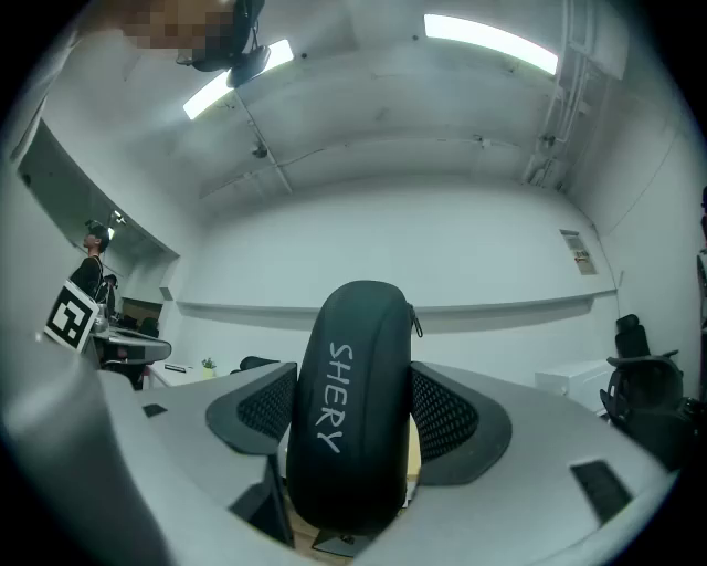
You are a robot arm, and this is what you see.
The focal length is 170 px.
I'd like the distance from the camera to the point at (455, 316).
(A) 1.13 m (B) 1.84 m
(A) 1.13 m

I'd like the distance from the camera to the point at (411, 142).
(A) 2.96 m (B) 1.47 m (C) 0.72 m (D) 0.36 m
(B) 1.47 m

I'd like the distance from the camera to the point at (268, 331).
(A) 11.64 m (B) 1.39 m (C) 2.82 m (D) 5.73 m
(B) 1.39 m

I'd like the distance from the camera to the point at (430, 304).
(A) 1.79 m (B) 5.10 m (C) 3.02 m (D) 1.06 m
(D) 1.06 m

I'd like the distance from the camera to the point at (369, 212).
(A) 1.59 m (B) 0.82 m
(A) 1.59 m

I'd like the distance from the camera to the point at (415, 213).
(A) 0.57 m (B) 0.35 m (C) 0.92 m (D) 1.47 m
(D) 1.47 m

